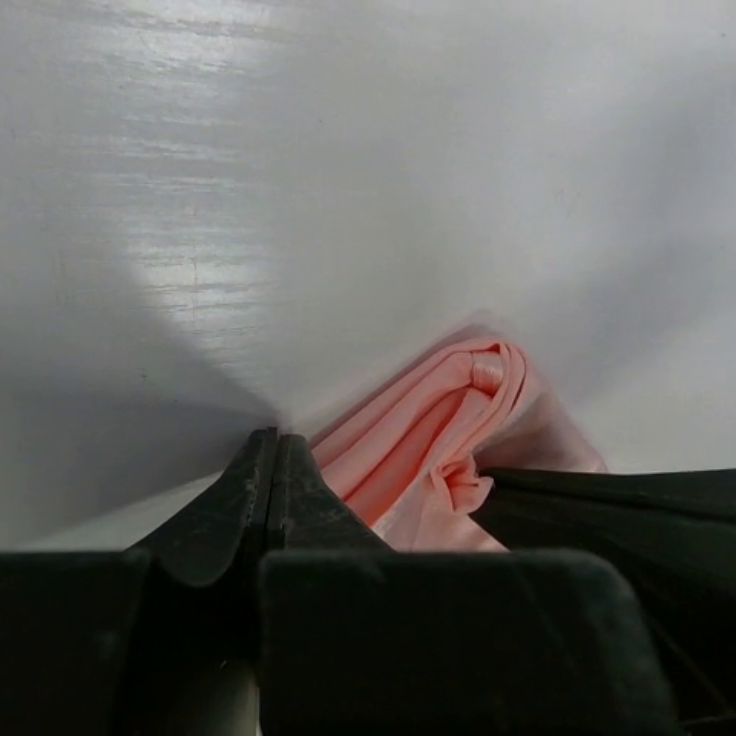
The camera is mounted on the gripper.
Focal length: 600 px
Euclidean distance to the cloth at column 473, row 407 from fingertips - 5.9 cm
